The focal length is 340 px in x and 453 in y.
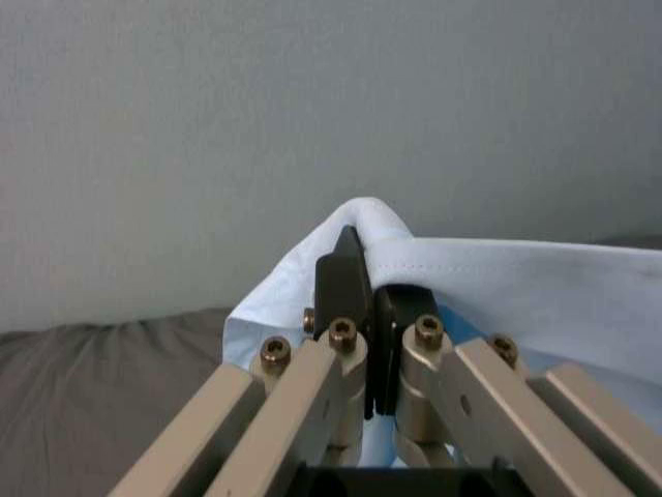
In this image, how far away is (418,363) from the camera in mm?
93

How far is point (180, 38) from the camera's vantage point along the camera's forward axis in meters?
0.319

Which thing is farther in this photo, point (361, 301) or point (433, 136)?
point (433, 136)

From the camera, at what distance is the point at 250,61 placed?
13.14 inches

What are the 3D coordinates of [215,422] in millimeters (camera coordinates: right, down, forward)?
(-23, 26, 68)

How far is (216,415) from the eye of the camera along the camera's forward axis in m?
0.070

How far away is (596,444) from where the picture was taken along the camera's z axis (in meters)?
0.067

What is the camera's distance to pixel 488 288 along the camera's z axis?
124mm

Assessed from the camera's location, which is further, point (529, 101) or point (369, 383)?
point (529, 101)

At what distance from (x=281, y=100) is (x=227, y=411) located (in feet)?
1.046

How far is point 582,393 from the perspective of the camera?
73mm

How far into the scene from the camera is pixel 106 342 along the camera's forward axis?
0.490 metres

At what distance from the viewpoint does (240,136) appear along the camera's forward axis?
1.216 ft

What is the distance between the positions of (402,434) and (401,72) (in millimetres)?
310

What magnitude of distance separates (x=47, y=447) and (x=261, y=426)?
487 millimetres

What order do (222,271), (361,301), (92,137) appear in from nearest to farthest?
1. (361,301)
2. (92,137)
3. (222,271)

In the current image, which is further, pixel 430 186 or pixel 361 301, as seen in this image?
pixel 430 186

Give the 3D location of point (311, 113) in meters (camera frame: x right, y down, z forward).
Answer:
(-0.018, -0.110, 0.364)

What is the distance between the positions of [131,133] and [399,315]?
36.2 centimetres

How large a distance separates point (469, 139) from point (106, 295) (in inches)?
20.12

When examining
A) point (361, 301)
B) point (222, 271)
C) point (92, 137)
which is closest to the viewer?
point (361, 301)

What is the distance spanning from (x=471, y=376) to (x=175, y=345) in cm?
47.2

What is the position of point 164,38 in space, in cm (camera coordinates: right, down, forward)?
(-15.5, -14.9, 31.8)
